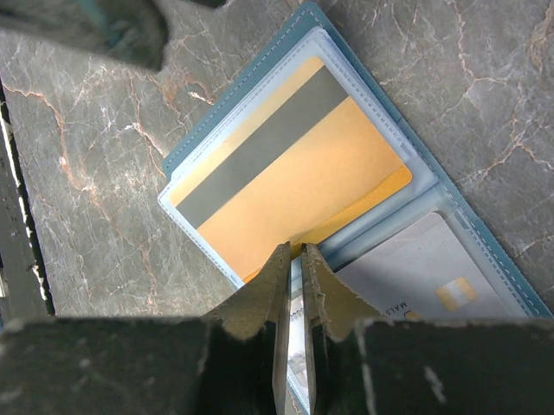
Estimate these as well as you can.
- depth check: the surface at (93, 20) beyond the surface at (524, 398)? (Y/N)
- Y
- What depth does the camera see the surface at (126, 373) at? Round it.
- 0.03 meters
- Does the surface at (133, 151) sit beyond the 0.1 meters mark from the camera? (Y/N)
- Y
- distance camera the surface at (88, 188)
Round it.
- 0.22 meters
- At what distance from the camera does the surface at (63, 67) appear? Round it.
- 0.22 meters
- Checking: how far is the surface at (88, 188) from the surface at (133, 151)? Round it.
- 0.04 meters
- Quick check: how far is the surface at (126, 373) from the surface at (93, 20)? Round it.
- 0.07 meters
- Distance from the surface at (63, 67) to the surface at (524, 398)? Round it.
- 0.26 meters
